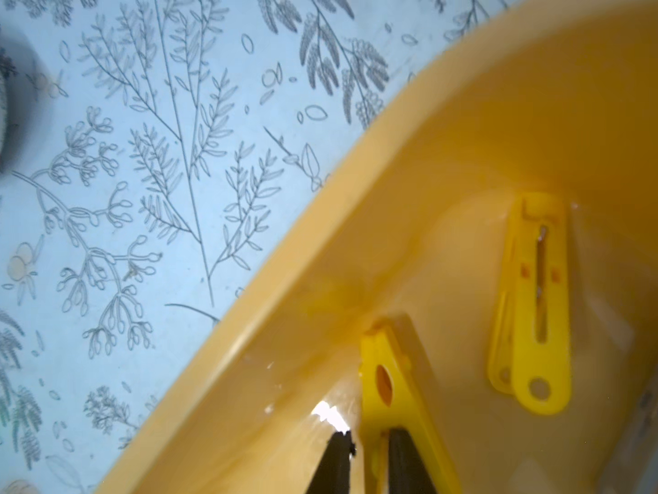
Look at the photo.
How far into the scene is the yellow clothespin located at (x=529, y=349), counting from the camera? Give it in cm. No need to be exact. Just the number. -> 8
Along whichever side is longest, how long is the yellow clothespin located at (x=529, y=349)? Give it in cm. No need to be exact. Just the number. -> 5
